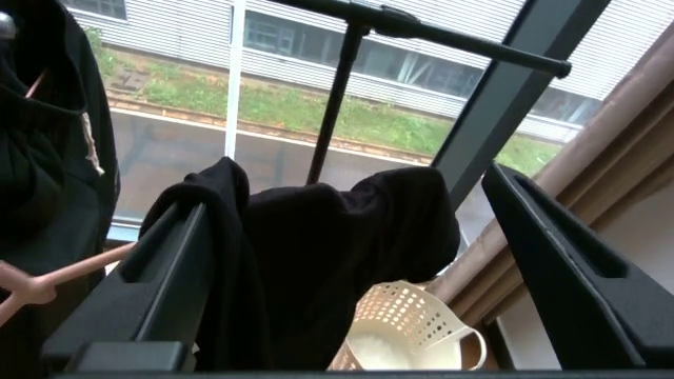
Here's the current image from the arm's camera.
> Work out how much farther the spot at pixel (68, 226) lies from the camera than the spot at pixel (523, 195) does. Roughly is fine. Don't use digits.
Two hundred forty-four millimetres
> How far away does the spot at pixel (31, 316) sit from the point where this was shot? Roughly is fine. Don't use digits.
Three hundred eighteen millimetres
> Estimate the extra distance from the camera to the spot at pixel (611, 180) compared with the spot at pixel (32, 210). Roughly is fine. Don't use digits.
One hundred eighteen millimetres
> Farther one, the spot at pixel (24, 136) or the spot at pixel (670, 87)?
The spot at pixel (670, 87)
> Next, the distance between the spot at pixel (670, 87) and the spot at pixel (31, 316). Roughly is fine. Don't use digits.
Six hundred eighty-five millimetres
